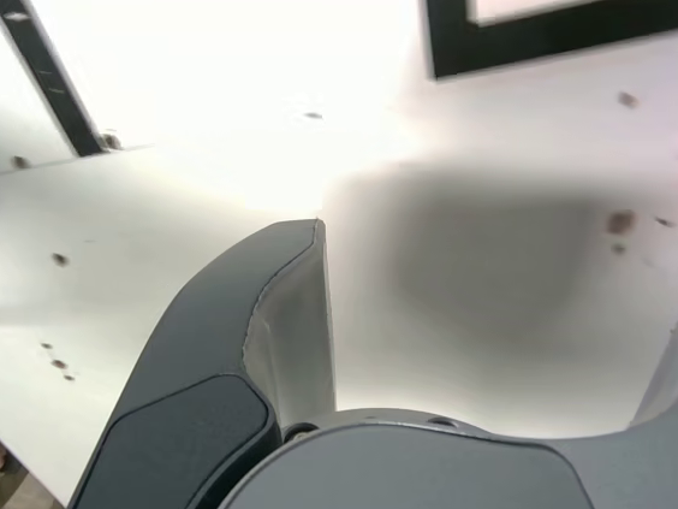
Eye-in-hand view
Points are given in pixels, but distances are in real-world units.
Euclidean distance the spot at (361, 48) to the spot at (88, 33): 126 millimetres
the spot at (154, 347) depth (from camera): 83 millimetres
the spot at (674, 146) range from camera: 196 millimetres
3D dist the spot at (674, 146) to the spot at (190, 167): 218 millimetres
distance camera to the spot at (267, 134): 224 millimetres
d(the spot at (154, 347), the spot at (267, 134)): 159 millimetres
